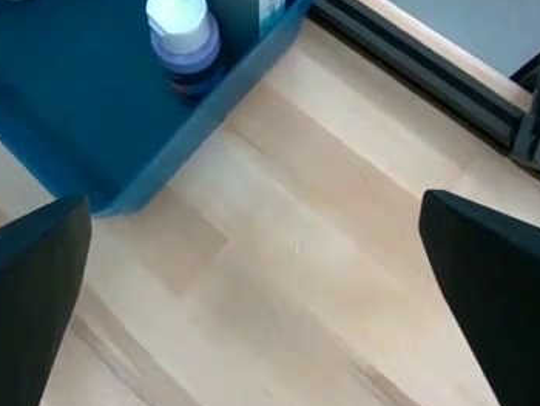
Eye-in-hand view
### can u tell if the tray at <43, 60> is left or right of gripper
Should be left.

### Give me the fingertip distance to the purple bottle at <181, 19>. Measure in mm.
That's about 133 millimetres.

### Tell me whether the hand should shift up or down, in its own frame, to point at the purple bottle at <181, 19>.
You'd move up.

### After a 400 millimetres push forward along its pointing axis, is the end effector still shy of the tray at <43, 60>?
No.

